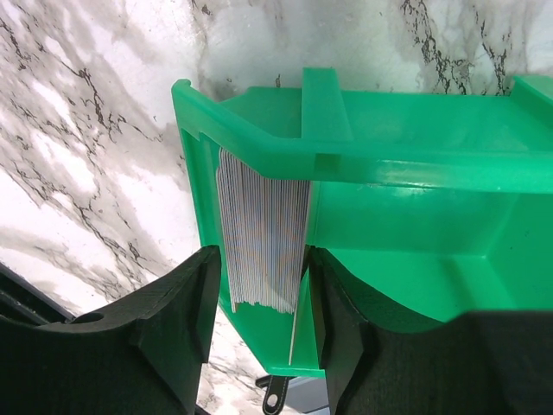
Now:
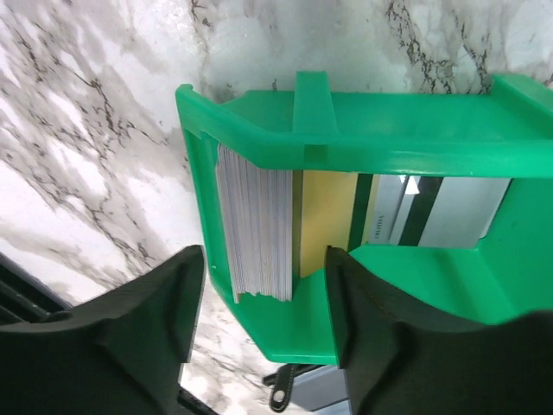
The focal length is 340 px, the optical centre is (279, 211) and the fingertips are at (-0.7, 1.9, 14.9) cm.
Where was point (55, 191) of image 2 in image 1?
[41, 187]
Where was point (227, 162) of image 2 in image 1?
[229, 168]
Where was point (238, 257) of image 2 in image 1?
[237, 266]
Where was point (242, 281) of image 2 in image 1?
[241, 290]
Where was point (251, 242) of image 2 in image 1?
[252, 251]
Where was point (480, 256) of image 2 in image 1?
[488, 263]
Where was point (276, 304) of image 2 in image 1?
[275, 316]
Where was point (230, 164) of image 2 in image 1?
[232, 170]
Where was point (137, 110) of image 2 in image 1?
[129, 103]
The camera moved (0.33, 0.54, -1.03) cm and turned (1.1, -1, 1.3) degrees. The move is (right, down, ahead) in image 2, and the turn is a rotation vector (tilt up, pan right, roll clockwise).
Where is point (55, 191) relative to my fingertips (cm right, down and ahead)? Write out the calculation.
Same point in image 1: (41, 187)
Lens distortion: small
With the camera's turn undone = (41, 187) rotated by (-1.1, 1, -1.3) degrees = (50, 199)
Shift in y = 199 - 191 = 8 px, too small to triangulate
Depth by eye ≈ 21.2 cm
Right of the camera ≈ -14.2 cm
Down from the camera ≈ -1.3 cm
Offset = (right, down, depth) - fingertips = (-14.2, -1.3, 21.2) - (-0.7, 1.9, 14.9) = (-13.5, -3.2, 6.3) cm
Between the fingers? no
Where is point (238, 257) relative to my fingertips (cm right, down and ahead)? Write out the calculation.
Same point in image 1: (237, 266)
Lens distortion: small
With the camera's turn undone = (237, 266) rotated by (-1.1, 1, -1.3) degrees = (244, 273)
Shift in y = 273 - 257 = 16 px
Pixels from centre = 273 - 211 = 62 px
Depth = (focal length × move down - pixels from centre × move ahead) / shift = (340 × 0.54 - 62 × (-1.03)) / 16 = (183.6 - (-63.86)) / 16 = 247.46 / 16 = 15.5 cm
Right of the camera = (x - centre x) × depth / focal length = (238 - 279) × 15.5 / 340 = -1.9 cm
Down from the camera = (y - centre y) × depth / focal length = (257 - 211) × 15.5 / 340 = 2.1 cm
Offset = (right, down, depth) - fingertips = (-1.9, 2.1, 15.5) - (-0.7, 1.9, 14.9) = (-1.2, 0.2, 0.6) cm
Between the fingers? yes
